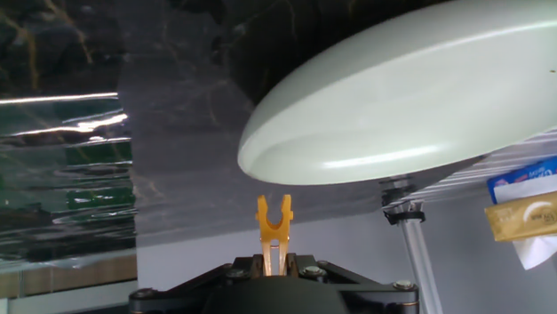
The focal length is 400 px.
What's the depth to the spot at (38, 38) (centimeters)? 13.6 centimeters
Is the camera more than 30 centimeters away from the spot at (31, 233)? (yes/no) yes
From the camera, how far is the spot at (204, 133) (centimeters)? 24.4 centimeters
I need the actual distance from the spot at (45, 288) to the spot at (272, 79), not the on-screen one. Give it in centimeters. 200.2 centimeters
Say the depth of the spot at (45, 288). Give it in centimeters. 179.6 centimeters
